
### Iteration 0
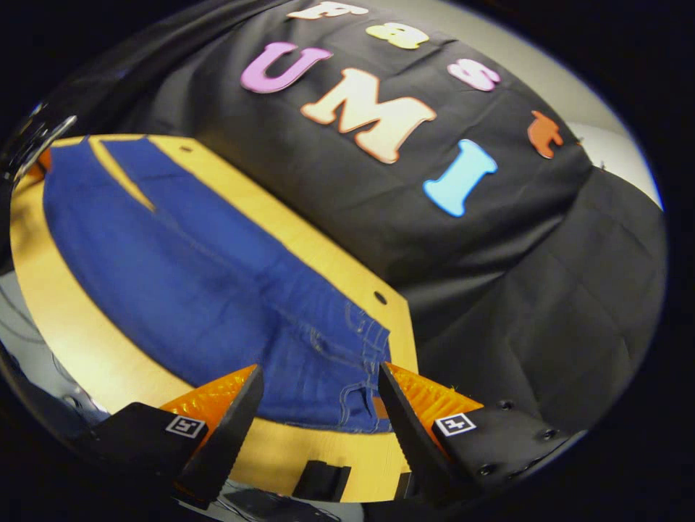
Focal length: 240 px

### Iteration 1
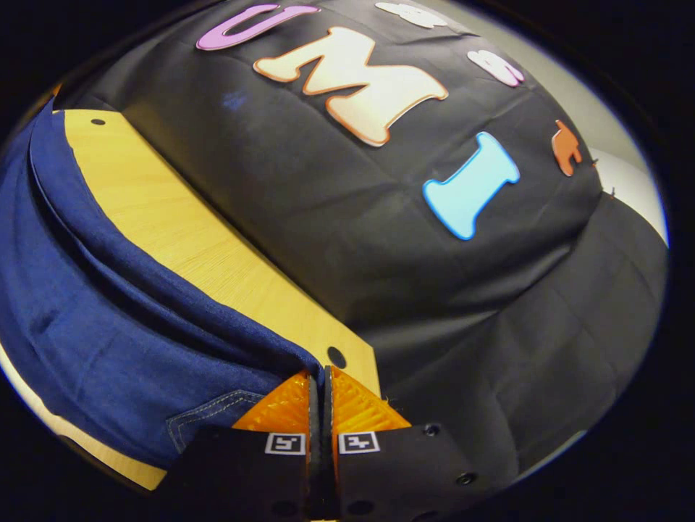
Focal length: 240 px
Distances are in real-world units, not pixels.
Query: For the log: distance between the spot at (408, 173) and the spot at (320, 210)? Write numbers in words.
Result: eighteen centimetres
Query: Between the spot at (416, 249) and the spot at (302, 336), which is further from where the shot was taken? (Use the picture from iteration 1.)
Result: the spot at (416, 249)
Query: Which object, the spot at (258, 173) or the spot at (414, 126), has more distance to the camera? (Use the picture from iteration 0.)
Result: the spot at (258, 173)
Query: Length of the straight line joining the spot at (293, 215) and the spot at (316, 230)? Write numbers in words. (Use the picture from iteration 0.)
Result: ten centimetres
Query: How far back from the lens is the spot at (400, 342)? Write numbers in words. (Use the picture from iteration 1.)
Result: sixty-two centimetres
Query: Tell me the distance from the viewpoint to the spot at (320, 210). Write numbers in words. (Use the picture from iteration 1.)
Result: forty-one centimetres
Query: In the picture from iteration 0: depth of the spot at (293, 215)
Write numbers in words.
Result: seventy-three centimetres
